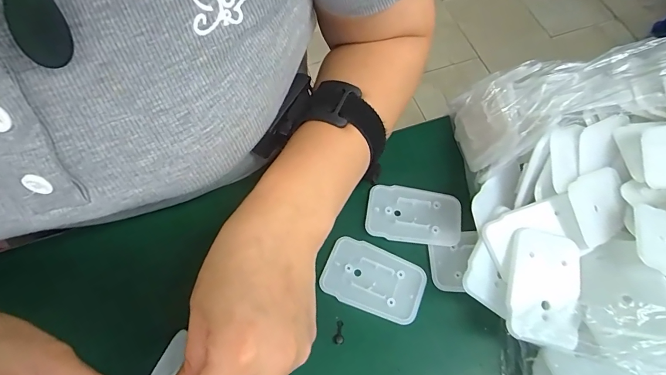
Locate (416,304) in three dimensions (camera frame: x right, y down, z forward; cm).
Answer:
(5.8, 8.1, 25.5)

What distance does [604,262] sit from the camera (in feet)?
0.761

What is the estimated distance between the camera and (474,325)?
0.819 feet

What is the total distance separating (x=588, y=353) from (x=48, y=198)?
0.938ft

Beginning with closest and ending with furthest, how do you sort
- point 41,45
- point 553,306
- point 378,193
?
1. point 41,45
2. point 553,306
3. point 378,193

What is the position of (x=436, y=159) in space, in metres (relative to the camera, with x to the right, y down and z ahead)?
(0.090, -0.024, 0.320)

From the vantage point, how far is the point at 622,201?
9.97 inches

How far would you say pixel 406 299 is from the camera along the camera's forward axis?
0.840ft

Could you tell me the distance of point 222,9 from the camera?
15.7 cm

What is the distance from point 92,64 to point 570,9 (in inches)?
61.74

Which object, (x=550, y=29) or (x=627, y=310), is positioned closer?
(x=627, y=310)

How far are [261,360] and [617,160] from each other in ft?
0.894

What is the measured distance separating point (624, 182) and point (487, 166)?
0.319 ft

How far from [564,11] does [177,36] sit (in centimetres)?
152.2

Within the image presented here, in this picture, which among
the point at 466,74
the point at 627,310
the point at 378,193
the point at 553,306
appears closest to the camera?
the point at 627,310

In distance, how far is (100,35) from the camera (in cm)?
13.9

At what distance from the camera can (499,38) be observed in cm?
144.1

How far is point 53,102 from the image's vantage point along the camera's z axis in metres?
0.148

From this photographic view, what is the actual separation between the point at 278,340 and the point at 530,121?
21.2 centimetres

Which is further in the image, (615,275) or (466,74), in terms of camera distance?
(466,74)

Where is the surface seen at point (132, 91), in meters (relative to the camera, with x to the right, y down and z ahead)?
(-0.084, -0.040, 0.155)

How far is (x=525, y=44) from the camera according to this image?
134.4cm

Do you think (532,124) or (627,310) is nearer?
(627,310)
